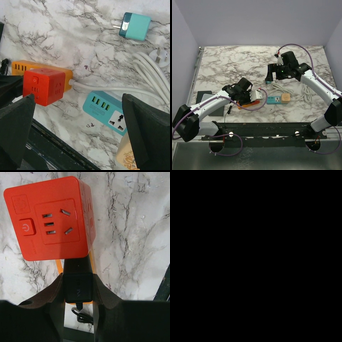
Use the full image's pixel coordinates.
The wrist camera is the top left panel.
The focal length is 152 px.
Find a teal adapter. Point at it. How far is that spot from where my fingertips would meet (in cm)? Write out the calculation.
Where the fingertips would meet: at (79, 98), depth ~ 14.9 cm
Teal adapter: at (135, 26), depth ~ 25.5 cm
Ahead = object depth - fingertip depth = 25.5 - 14.9 = 10.6 cm
Right of the fingertips ~ 9.1 cm
Down from the fingertips ~ -10.7 cm
Distance = sqrt(ahead**2 + right**2 + down**2) = sqrt(10.6**2 + 9.1**2 + (-10.7)**2) = 17.6 cm
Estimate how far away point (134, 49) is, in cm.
28.8
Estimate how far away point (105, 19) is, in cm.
29.9
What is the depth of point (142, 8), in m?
0.27
